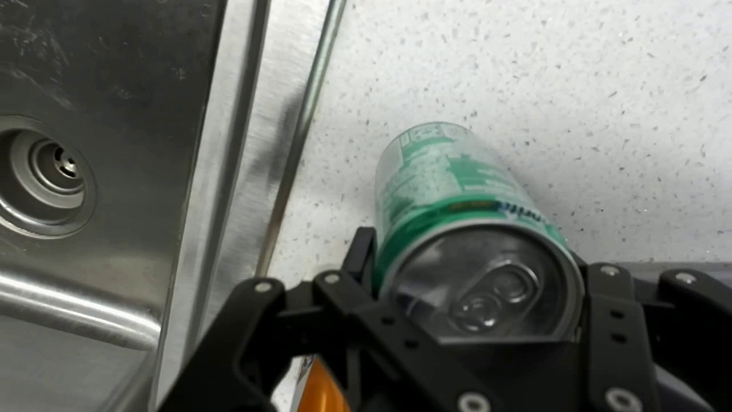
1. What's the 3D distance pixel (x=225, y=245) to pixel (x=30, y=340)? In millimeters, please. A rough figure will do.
around 283 millimetres
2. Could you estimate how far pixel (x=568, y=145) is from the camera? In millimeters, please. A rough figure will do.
around 207 millimetres
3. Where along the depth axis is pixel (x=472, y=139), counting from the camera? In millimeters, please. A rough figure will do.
around 183 millimetres
